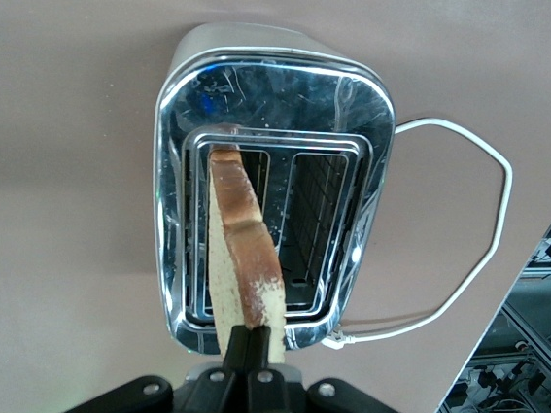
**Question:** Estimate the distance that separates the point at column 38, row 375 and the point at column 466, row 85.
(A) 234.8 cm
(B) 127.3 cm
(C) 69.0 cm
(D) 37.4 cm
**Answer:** C

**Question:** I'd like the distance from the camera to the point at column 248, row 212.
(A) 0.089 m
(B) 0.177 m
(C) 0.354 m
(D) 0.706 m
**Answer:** B

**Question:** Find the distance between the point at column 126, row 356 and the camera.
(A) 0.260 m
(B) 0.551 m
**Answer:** B

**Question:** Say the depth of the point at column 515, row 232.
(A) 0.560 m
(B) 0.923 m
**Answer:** A

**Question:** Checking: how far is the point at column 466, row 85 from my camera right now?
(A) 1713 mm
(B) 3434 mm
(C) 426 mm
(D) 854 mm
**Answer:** C

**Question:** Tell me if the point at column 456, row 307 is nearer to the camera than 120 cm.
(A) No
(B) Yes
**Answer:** B

